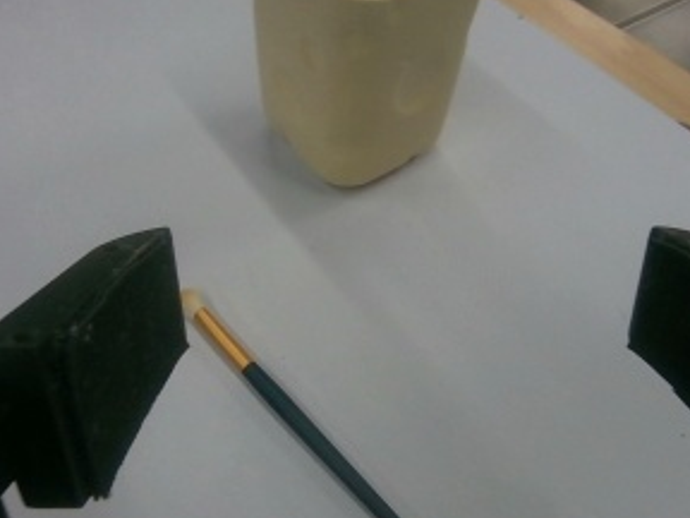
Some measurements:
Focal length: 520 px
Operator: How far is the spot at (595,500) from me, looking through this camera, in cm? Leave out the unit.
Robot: 20.0
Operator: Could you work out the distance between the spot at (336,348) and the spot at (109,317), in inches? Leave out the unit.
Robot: 6.5
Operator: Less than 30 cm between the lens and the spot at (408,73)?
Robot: yes
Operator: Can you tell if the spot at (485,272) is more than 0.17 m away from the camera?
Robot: yes
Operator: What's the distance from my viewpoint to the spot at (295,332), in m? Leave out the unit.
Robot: 0.235
